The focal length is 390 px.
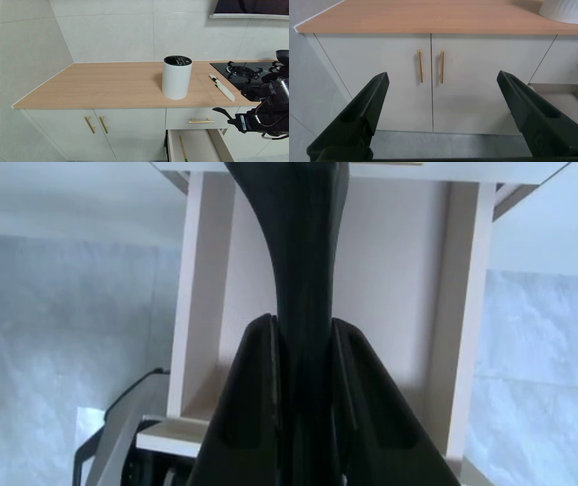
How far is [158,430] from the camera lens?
47.0 centimetres

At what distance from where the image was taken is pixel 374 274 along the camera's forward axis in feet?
1.973

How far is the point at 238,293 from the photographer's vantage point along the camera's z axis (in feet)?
1.978

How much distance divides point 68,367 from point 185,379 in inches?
32.22

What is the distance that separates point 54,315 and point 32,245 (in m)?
0.210

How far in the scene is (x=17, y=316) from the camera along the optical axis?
1125mm

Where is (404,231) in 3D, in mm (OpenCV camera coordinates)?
(172, -139, 599)

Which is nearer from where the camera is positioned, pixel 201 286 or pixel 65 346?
pixel 201 286

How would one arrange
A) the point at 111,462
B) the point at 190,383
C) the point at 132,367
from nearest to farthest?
the point at 190,383 → the point at 111,462 → the point at 132,367

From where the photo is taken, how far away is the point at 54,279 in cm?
110.8

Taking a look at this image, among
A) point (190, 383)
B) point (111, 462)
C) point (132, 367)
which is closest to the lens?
point (190, 383)

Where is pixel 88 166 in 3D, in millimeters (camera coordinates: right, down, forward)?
(-201, -159, 387)

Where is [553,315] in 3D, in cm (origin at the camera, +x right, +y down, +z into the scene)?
(59.4, -1.8, 89.4)

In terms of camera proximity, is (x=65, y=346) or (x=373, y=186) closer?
(x=373, y=186)

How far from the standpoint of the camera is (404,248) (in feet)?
1.962

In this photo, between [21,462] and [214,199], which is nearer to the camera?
[214,199]

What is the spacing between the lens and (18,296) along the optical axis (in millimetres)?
1123

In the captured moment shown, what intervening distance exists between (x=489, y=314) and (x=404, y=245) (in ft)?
1.435

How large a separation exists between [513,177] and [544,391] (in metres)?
0.704

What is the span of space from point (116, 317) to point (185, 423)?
0.719 meters

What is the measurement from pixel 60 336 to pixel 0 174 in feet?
2.584

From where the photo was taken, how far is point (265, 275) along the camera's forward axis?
602 millimetres

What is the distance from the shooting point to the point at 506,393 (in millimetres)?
912
